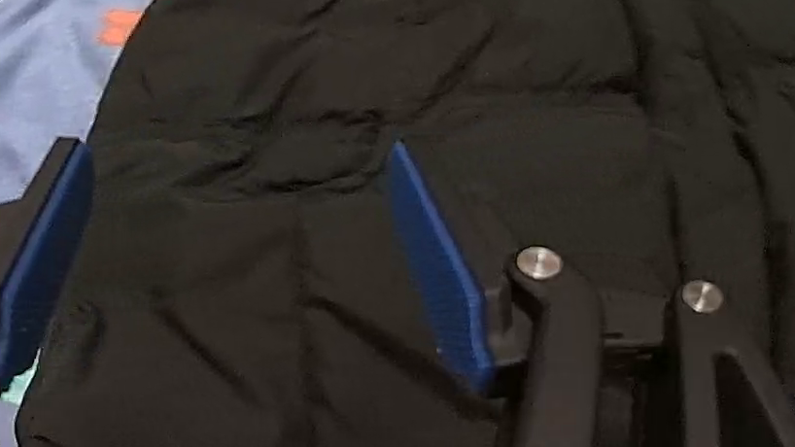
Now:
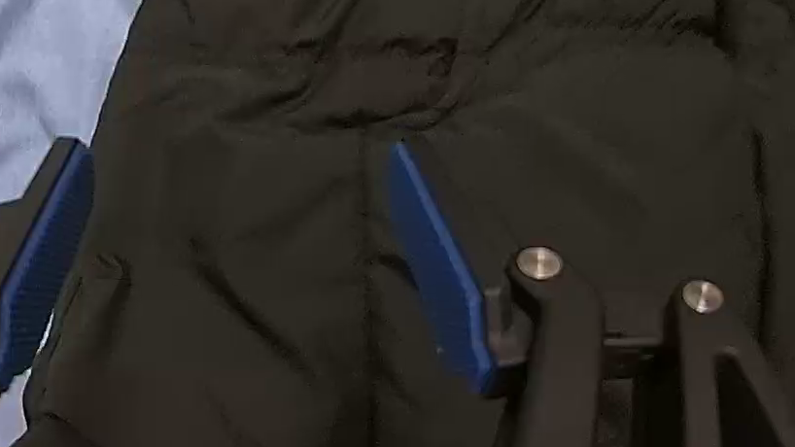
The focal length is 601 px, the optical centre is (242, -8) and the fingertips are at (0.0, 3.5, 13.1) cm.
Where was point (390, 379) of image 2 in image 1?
[325, 405]
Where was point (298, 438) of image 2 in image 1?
out of view
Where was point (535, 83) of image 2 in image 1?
[454, 147]
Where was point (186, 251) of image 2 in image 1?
[148, 298]
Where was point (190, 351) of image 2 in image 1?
[155, 382]
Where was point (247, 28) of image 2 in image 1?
[199, 104]
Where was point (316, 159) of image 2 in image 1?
[258, 218]
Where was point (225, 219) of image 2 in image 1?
[182, 271]
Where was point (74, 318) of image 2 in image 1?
[57, 354]
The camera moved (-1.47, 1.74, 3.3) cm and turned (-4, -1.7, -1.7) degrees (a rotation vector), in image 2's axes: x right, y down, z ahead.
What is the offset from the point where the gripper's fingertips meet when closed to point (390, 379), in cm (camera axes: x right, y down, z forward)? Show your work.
Match in image 1: (325, 405)
Lens distortion: too large to triangulate
Estimated depth ≈ 15.4 cm
Right of the camera ≈ 4.6 cm
Down from the camera ≈ 12.0 cm
From the fingertips = (right, down, depth) − fingertips = (4.6, 12.0, 15.4) − (0.0, 3.5, 13.1) = (4.6, 8.5, 2.3) cm
Between the fingers? no
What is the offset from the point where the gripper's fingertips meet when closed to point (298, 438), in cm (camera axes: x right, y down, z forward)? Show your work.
Match in image 1: out of view, so can't triangulate
Estimated depth ≈ 14.2 cm
Right of the camera ≈ 1.7 cm
Down from the camera ≈ 13.3 cm
From the fingertips = (right, down, depth) − fingertips = (1.7, 13.3, 14.2) − (0.0, 3.5, 13.1) = (1.7, 9.8, 1.1) cm
Between the fingers? no
